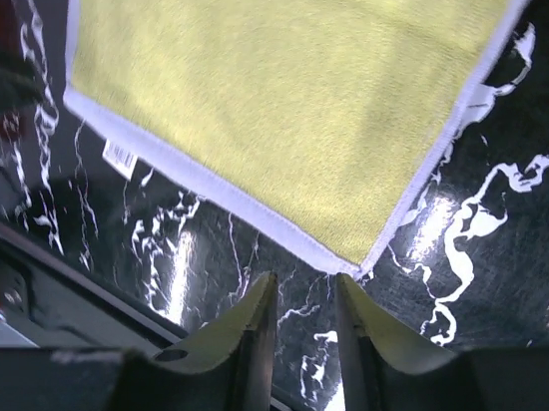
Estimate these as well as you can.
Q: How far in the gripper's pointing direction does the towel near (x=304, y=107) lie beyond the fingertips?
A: 10.8cm
